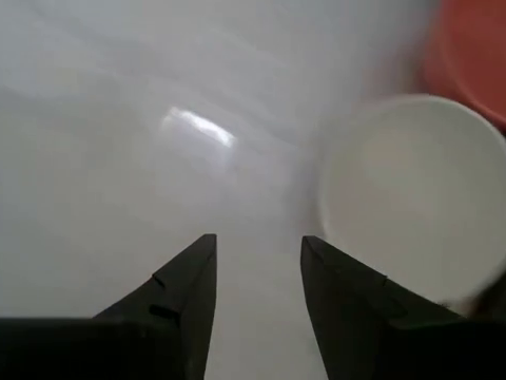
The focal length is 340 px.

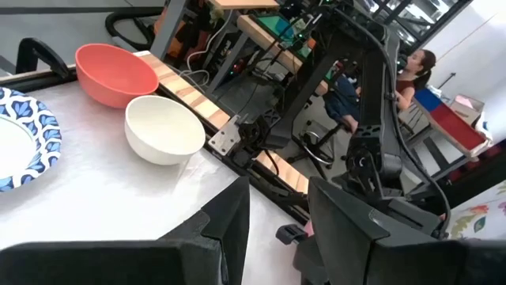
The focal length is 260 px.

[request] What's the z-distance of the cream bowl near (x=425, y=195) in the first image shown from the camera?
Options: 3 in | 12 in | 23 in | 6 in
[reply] 12 in
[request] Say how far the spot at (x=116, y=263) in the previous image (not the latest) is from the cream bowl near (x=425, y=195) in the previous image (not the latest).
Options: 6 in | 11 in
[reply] 11 in
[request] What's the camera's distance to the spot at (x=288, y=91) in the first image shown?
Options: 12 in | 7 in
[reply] 12 in
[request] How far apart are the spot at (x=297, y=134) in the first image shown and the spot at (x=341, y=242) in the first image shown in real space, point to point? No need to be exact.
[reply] 4 in
